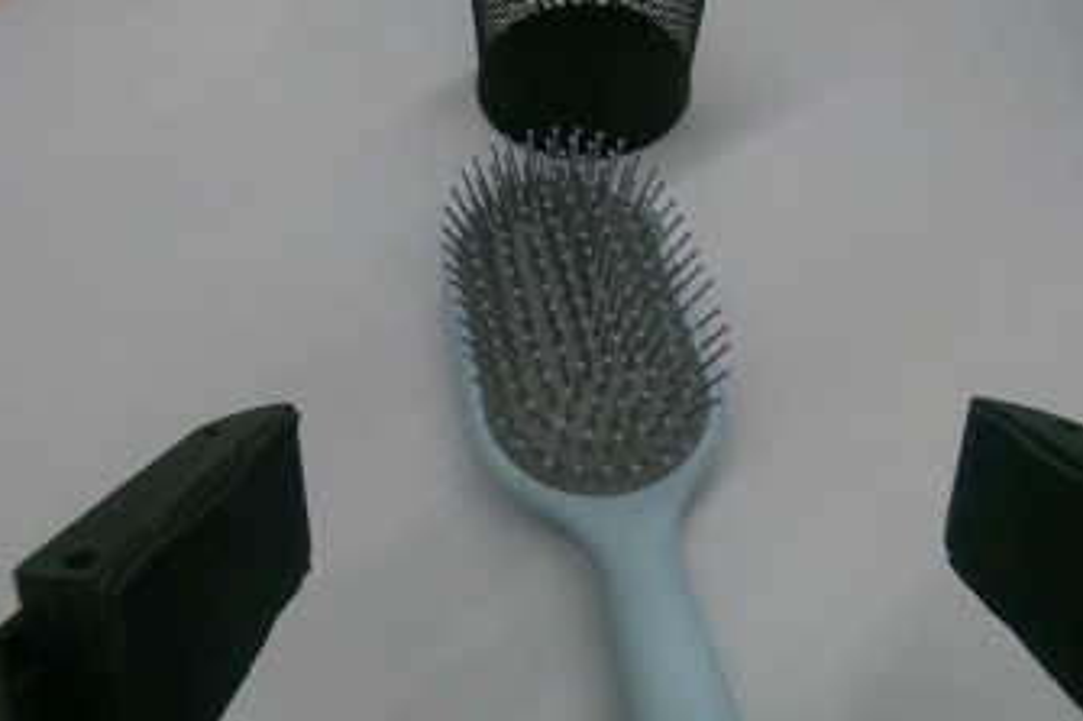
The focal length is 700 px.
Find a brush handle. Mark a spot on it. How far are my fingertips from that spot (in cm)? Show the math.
Where the fingertips would meet: pixel (613, 435), depth ≈ 11.4 cm
Brush handle: pixel (683, 719), depth ≈ 15.8 cm
Ahead = object depth - fingertip depth = 15.8 - 11.4 = 4.4 cm
Right of the fingertips ≈ 2.0 cm
Down from the fingertips ≈ 6.7 cm
Total distance = √(ahead² + right² + down²) = √(4.4² + 2.0² + 6.7²) = 8.3 cm
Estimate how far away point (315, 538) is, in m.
0.191
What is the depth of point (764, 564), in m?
0.187
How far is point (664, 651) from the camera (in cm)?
16.5
